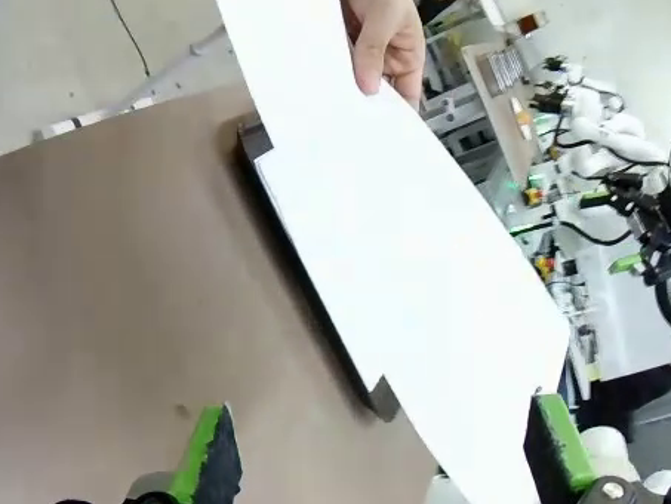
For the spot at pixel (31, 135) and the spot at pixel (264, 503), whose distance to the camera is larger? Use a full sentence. Out of the spot at pixel (31, 135) and the spot at pixel (264, 503), the one further from the camera is the spot at pixel (31, 135).
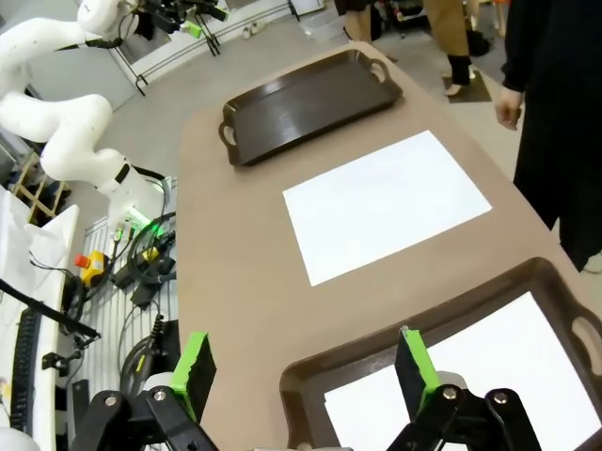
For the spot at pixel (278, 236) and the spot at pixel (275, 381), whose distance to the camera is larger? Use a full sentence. Out of the spot at pixel (278, 236) and the spot at pixel (275, 381), the one further from the camera is the spot at pixel (278, 236).
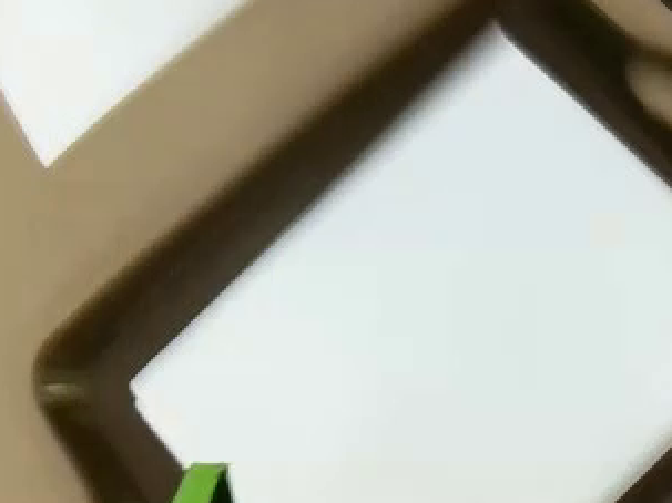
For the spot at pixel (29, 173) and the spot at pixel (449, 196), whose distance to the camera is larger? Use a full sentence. Out of the spot at pixel (29, 173) and the spot at pixel (449, 196), the one further from the camera is the spot at pixel (29, 173).
